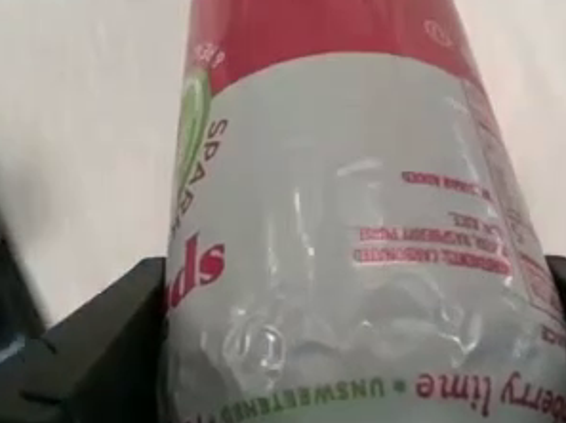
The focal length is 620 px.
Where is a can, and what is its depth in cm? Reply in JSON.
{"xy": [368, 378], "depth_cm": 7.5}
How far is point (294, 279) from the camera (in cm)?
8.4
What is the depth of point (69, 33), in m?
0.34
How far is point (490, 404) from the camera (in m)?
0.08
